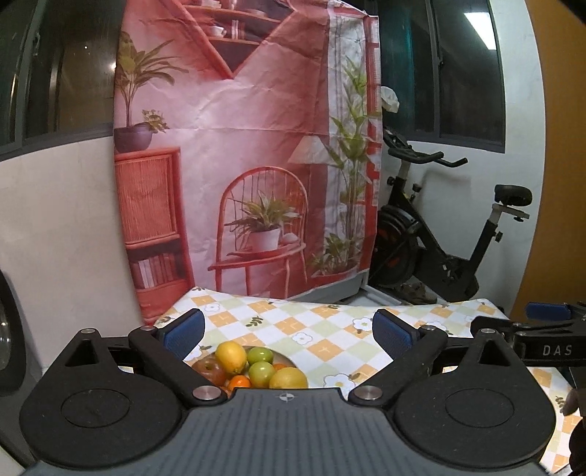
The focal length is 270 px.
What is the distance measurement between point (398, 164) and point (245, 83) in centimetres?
100.0

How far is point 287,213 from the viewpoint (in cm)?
112.1

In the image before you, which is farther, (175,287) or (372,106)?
(372,106)

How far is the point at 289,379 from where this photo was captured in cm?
36.3

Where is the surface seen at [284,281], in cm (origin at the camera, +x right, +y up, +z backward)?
(-1.5, -15.1, -121.6)

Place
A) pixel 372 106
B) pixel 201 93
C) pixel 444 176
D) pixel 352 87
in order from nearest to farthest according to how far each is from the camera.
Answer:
pixel 201 93, pixel 352 87, pixel 372 106, pixel 444 176

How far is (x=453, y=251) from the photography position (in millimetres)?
1455

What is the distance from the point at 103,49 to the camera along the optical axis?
746 mm

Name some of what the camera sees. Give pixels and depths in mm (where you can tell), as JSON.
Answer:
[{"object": "black exercise bike", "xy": [452, 274]}, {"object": "reddish apple", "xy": [211, 370], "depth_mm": 390}, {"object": "yellow lemon", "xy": [231, 357], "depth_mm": 432}, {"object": "small orange tangerine", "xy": [240, 383]}, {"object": "pink printed fabric backdrop", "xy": [242, 146], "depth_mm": 916}]

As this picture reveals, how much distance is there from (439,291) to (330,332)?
1.06 m

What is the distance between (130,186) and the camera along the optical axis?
0.73 m

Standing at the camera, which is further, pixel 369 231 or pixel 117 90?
pixel 369 231

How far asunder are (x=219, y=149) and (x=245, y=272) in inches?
19.12

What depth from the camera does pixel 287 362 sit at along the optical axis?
1.511ft

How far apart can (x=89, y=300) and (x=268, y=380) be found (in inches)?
40.63

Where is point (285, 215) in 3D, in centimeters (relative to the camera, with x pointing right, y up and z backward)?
(-0.9, 13.2, -112.1)

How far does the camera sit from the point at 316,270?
4.345ft

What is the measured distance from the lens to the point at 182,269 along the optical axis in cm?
90.9
